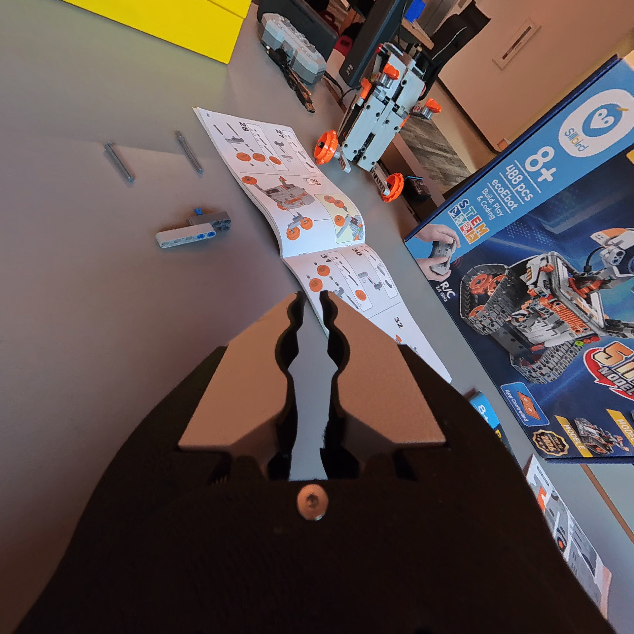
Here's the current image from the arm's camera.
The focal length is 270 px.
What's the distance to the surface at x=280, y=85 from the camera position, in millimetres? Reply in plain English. The distance between the lens and the surface at x=280, y=85 is 388 millimetres.
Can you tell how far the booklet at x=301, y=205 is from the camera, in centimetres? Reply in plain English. From the viewpoint of this photo, the booklet at x=301, y=205 is 26 centimetres away.
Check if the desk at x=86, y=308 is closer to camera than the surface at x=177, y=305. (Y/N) Y
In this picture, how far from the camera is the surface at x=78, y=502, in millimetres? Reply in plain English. The surface at x=78, y=502 lies at roughly 115 millimetres from the camera.
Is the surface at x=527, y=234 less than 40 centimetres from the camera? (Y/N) Y
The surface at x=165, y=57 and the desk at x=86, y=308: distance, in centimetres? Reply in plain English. Measured point to point, the surface at x=165, y=57 and the desk at x=86, y=308 are 30 centimetres apart.
